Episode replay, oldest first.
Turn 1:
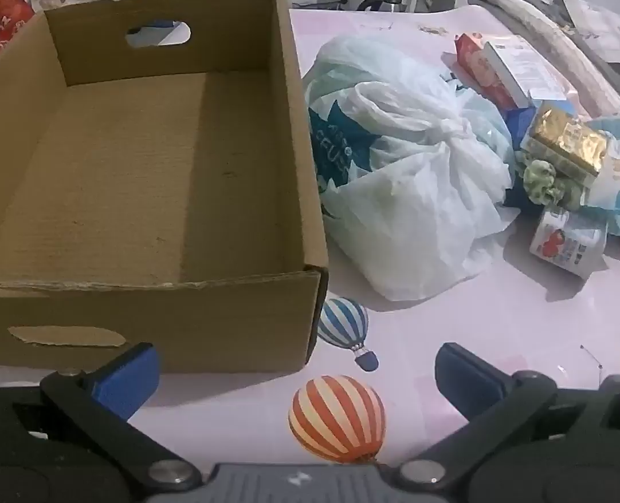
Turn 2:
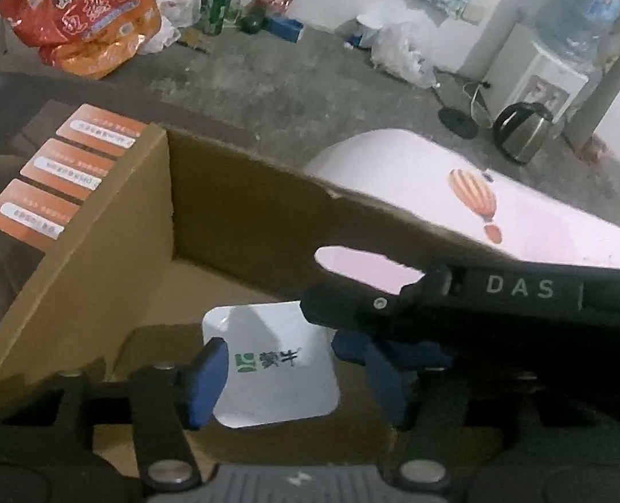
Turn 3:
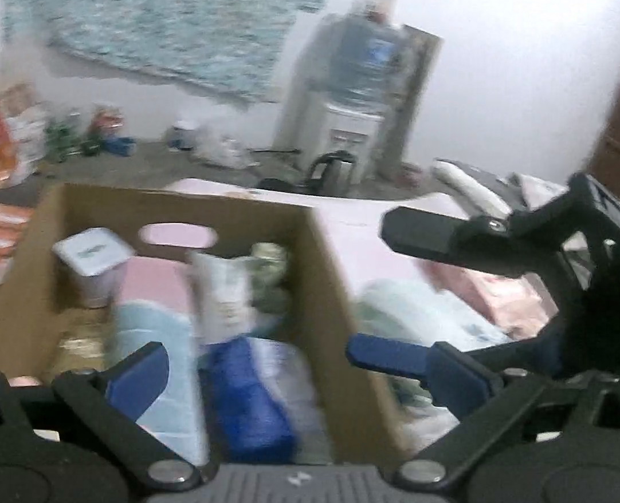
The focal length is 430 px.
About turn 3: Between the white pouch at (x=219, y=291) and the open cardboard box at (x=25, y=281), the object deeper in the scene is the white pouch.
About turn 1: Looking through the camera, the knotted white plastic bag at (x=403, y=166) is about 0.28 meters away.
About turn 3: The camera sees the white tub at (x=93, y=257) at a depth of 0.38 meters.
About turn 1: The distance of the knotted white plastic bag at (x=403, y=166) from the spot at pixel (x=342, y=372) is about 0.15 meters.
